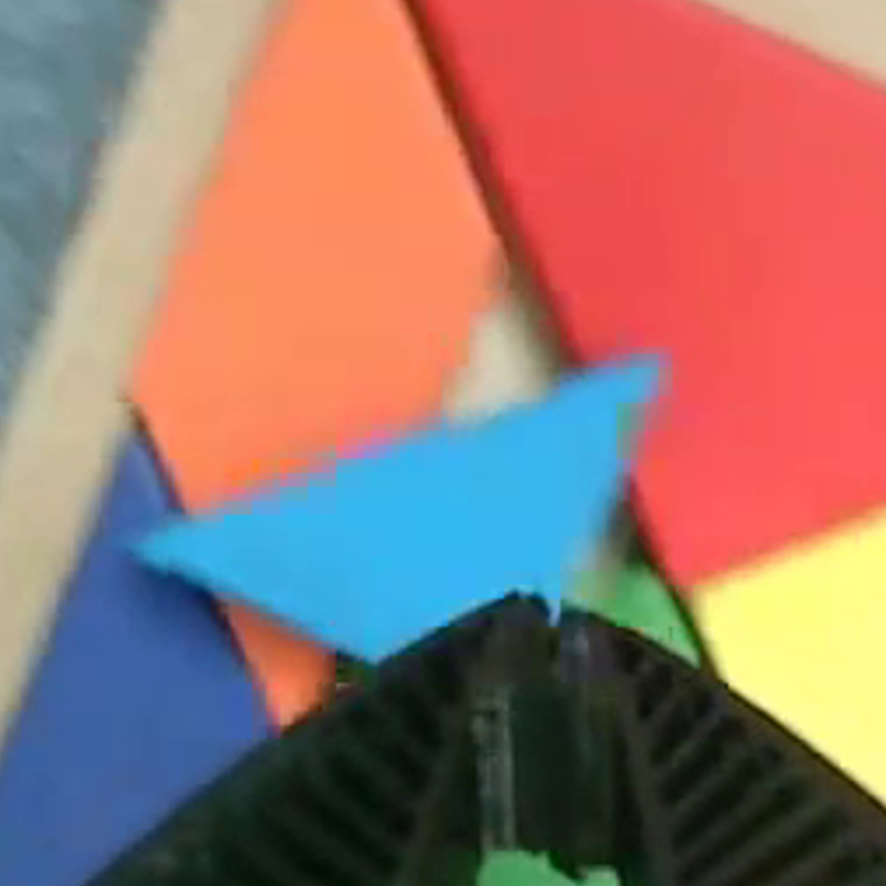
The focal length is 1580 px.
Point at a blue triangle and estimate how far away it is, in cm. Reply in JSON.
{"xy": [372, 548], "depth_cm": 14.2}
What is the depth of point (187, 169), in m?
0.143
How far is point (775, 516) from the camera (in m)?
0.143
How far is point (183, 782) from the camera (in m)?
0.146
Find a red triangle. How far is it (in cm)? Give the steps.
Pixel: (884, 295)
Opposite edges: (659, 550), (870, 80)
Apparent size = √((870 − 659)² + (550 − 80)²) = 515 px
Physical size ≈ 4.6 cm
Depth = focal length × physical size ÷ apparent size = 1580 × 4.6 ÷ 515 = 14.1 cm
